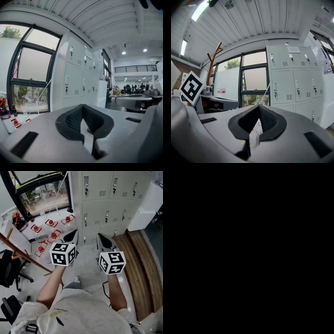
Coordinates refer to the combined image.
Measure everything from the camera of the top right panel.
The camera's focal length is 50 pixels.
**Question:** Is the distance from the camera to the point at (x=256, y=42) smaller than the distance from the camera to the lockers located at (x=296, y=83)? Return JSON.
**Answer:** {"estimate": false}

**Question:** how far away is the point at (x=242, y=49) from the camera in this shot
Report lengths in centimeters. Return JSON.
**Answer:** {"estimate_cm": 165.3}

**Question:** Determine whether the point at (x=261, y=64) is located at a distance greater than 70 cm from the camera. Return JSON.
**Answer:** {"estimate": true}

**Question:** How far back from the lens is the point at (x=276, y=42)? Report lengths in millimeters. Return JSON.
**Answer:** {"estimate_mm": 1147}

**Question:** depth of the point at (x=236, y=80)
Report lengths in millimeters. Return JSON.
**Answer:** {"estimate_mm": 1717}

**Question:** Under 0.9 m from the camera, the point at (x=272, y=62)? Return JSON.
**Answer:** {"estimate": true}

